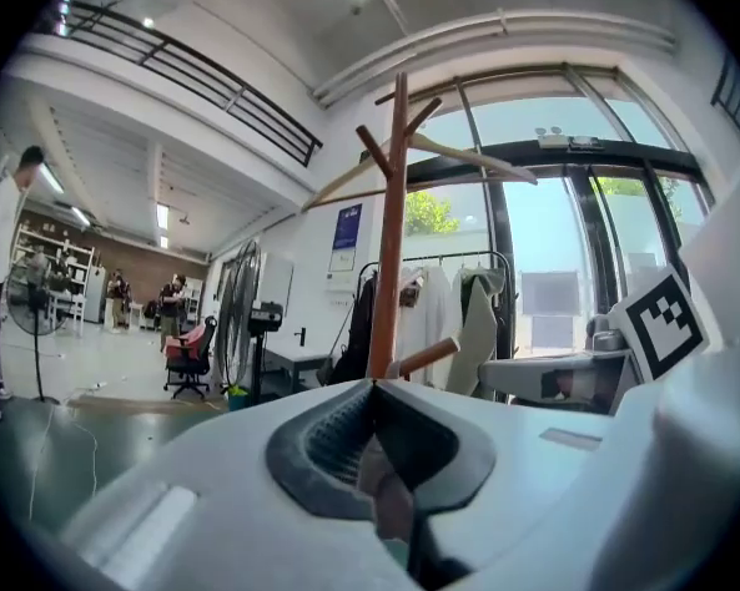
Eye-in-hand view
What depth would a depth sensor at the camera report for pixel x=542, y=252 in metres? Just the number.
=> 1.04
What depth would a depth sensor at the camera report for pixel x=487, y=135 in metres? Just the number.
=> 1.31
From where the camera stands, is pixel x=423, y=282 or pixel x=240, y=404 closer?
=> pixel x=423, y=282
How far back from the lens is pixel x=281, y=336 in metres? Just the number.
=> 1.81
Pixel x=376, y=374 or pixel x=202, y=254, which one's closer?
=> pixel x=376, y=374
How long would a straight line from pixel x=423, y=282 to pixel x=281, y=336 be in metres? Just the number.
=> 1.54
